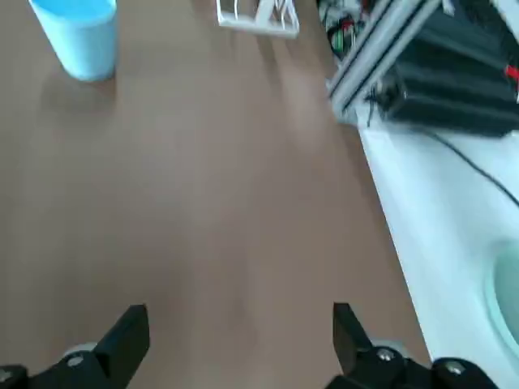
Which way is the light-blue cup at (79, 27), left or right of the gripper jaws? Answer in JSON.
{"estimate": "left"}
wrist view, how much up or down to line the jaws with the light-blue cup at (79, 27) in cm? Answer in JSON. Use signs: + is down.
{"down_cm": -20.0}
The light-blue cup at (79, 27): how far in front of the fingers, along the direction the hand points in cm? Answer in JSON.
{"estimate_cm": 17.2}
